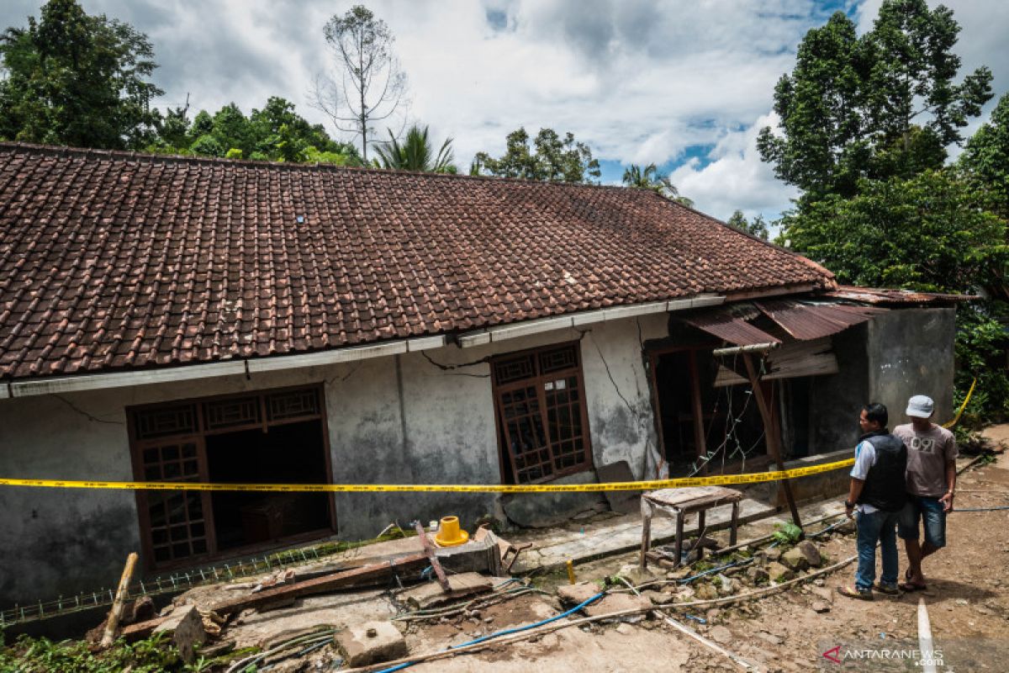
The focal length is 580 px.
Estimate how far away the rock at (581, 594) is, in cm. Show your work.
Opposite edges: (557, 596), (601, 589)
Actual size ≈ 38.9 cm
Size in the image = √((601 - 557)² + (596 - 589)²) = 45 px
Depth = focal length × actual size / size in the image = 580 × 38.9 / 45 = 501.4 cm
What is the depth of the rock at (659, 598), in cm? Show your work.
Opposite edges: (641, 593), (674, 598)
Actual size ≈ 30.4 cm
Size in the image = √((674 - 641)² + (598 - 593)²) = 33 px
Depth = focal length × actual size / size in the image = 580 × 30.4 / 33 = 534.3 cm
